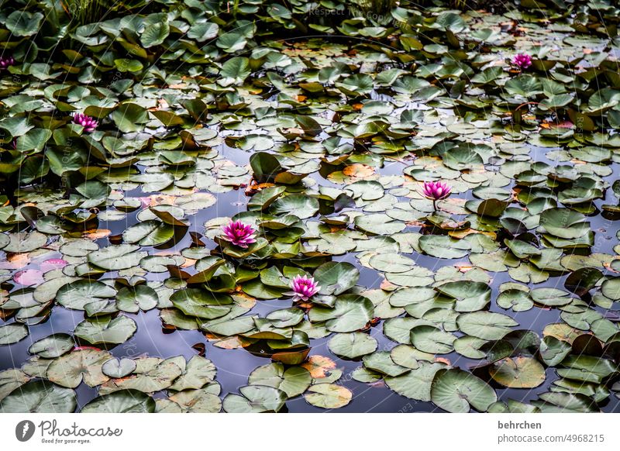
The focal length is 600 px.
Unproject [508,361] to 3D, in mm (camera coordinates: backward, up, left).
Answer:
(-2242, -512, -749)

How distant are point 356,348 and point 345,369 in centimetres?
11

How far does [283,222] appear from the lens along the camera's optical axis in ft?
9.77

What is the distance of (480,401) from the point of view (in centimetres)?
207

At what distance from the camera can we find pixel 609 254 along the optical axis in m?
2.84

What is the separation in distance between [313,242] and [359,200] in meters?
0.51

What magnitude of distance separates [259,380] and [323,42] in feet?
14.0

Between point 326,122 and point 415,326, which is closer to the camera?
point 415,326

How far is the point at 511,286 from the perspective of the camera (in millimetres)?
2643

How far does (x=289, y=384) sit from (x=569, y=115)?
9.94ft

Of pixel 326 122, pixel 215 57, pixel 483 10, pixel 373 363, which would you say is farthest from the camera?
pixel 483 10

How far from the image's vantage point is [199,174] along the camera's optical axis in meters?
3.51

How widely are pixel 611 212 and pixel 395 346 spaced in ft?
5.38

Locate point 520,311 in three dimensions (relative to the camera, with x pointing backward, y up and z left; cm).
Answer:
(-249, -36, -88)

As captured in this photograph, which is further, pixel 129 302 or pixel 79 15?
pixel 79 15

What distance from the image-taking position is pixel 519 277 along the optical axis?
269 cm

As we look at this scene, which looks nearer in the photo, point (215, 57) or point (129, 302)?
point (129, 302)

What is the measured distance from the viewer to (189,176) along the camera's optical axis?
3488 millimetres

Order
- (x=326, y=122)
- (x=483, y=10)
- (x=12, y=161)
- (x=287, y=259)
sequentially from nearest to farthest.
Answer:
(x=287, y=259) < (x=12, y=161) < (x=326, y=122) < (x=483, y=10)

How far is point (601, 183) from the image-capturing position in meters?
3.45

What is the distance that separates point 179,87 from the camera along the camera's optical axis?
4.61 m

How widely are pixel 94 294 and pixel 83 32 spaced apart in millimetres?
3089

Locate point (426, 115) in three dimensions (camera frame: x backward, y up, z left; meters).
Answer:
(-4.30, 0.79, -0.84)
